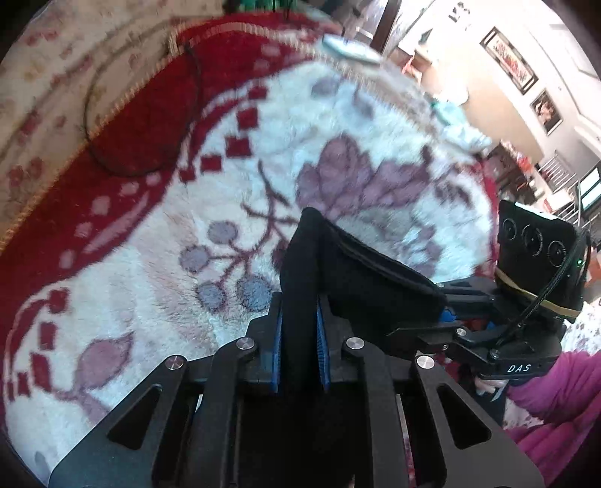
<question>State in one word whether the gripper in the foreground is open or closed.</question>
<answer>Closed</answer>
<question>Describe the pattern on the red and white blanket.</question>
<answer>The blanket has a pattern of flowers, leaves and berry-like round shapes, with rows of small red squares.</answer>
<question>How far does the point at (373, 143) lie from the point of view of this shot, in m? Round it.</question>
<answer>0.20</answer>
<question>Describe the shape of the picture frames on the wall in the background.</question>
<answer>The picture frames on the wall are rectangular.</answer>
